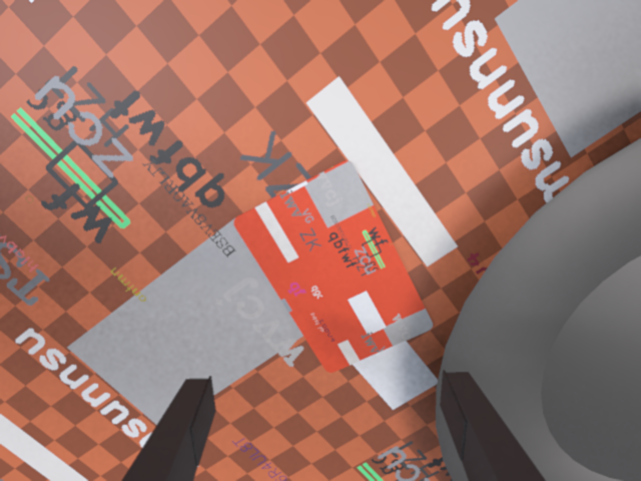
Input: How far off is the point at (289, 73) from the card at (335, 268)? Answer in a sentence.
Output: It comes to 7.9 centimetres.
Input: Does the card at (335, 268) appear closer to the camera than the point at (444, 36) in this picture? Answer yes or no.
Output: No
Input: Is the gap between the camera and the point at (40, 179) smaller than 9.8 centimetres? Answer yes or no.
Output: No
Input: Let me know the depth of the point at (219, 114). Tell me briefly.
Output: Roughly 16.2 centimetres.
